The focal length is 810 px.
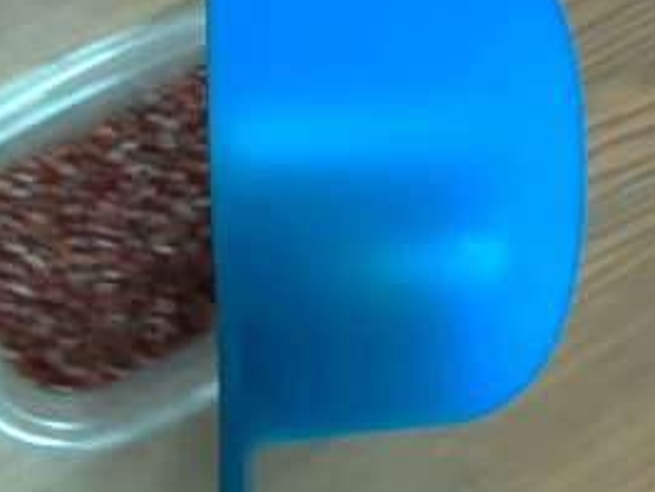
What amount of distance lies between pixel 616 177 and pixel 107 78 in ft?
0.78

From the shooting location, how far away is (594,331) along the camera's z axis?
0.38 meters

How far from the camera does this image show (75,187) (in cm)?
29.4

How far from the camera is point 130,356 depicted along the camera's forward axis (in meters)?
0.30

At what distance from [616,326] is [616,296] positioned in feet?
0.04

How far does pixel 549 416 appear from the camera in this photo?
0.37 meters

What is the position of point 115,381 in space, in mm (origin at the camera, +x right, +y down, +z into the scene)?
(-80, 51, 296)

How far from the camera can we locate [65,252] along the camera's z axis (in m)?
0.29

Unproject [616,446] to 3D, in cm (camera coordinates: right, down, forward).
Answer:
(13.2, 9.2, 37.7)

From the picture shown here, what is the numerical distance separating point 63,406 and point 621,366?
9.85 inches

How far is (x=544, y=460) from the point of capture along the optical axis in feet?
1.21

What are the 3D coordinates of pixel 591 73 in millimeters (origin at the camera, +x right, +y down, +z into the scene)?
(120, -78, 380)

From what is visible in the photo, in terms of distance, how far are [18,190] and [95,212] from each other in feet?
0.10

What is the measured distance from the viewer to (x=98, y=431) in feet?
0.83

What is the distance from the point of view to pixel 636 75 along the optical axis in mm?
385

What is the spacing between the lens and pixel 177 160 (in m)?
0.31
